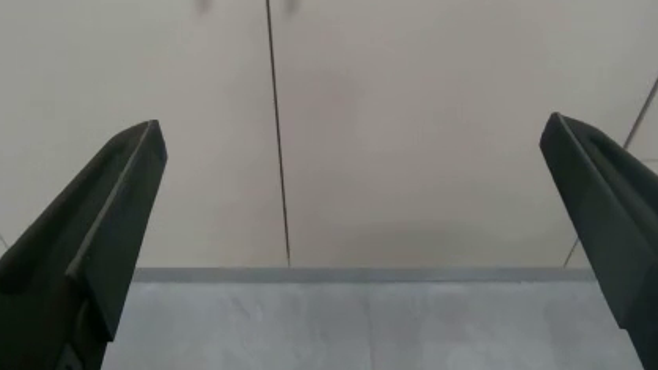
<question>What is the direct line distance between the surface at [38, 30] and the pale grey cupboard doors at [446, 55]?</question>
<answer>36.7 cm</answer>
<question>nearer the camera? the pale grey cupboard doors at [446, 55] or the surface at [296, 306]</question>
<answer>the pale grey cupboard doors at [446, 55]</answer>
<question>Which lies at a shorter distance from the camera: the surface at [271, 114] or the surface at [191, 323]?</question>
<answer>The nearer one is the surface at [271, 114].</answer>
